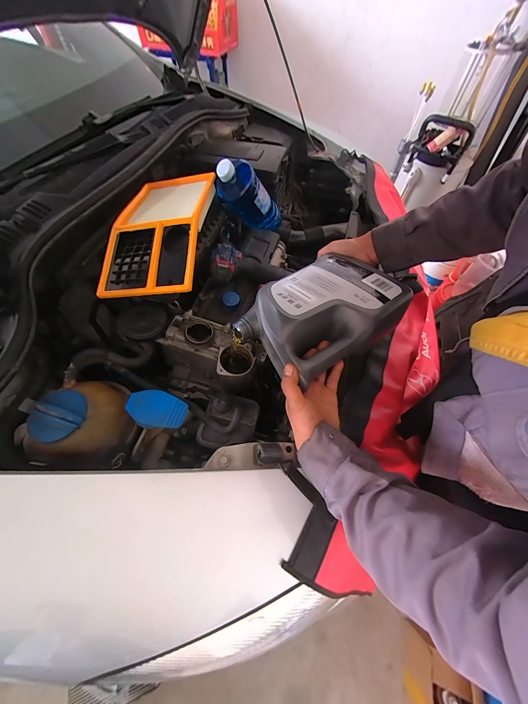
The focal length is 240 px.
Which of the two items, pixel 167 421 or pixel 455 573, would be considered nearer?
pixel 455 573

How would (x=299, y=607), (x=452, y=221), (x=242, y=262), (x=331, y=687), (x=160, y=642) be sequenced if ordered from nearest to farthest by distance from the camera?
(x=160, y=642), (x=299, y=607), (x=452, y=221), (x=242, y=262), (x=331, y=687)

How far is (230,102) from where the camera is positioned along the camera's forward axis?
948 mm

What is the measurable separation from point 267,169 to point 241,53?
2.049 metres

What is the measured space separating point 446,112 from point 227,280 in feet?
5.944

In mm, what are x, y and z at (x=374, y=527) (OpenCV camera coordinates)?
(110, 174, 234)

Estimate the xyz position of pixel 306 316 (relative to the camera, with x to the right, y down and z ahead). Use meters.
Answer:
(0.069, -0.057, 0.381)

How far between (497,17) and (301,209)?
1790mm

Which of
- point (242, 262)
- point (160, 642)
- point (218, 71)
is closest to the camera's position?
point (160, 642)

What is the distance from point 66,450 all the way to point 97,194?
1.644 ft

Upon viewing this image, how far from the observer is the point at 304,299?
1.316 feet

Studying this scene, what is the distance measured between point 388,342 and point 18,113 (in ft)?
4.432

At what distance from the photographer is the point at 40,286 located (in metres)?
0.502

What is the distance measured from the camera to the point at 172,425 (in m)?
0.378

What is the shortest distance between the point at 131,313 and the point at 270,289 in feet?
0.926

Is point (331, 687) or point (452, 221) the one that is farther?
point (331, 687)

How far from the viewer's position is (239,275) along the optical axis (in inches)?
22.25

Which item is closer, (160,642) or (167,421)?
(160,642)

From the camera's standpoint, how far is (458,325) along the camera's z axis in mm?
1217

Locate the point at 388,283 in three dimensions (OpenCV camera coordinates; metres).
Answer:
(0.225, -0.123, 0.425)

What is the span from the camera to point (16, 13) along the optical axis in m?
0.423

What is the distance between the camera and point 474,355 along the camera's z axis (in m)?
0.245

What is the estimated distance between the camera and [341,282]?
428 mm
